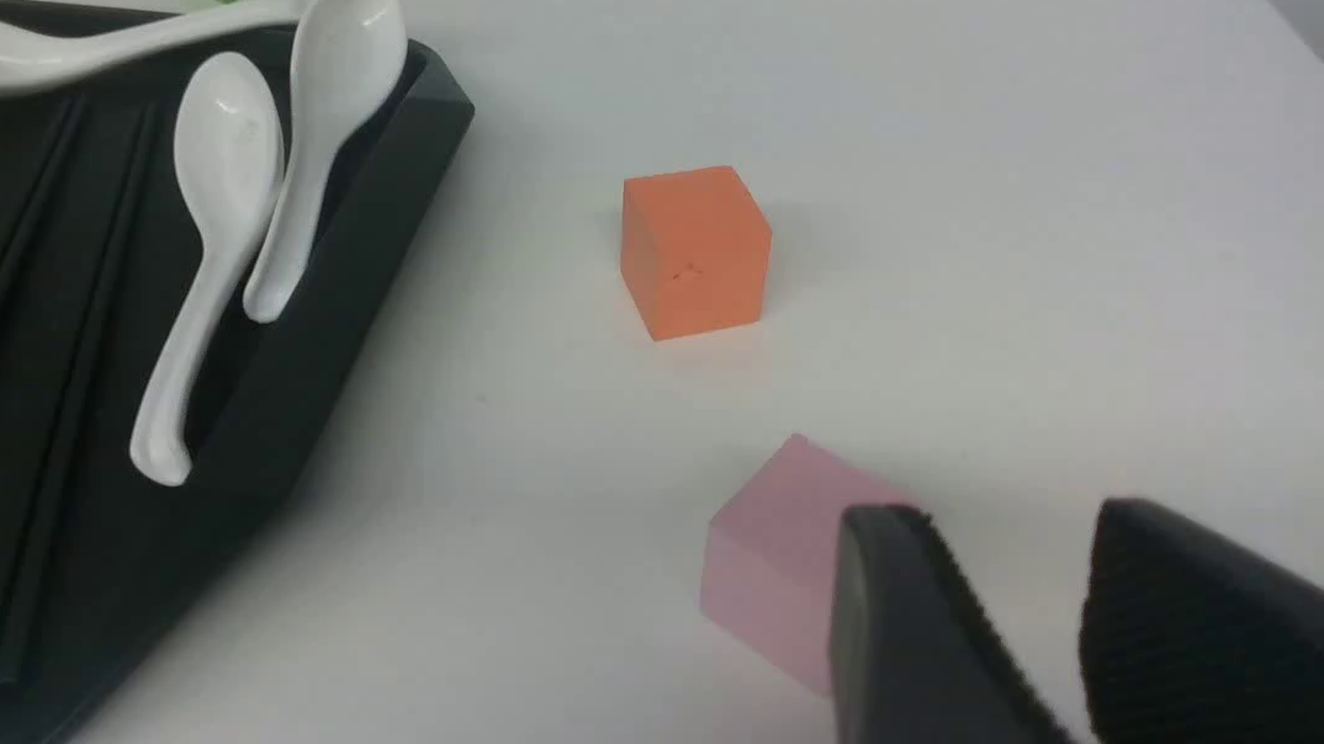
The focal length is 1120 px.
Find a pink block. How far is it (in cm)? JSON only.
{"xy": [767, 582], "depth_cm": 22.9}
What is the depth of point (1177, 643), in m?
0.085
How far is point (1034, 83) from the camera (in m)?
0.422
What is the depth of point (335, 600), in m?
0.258
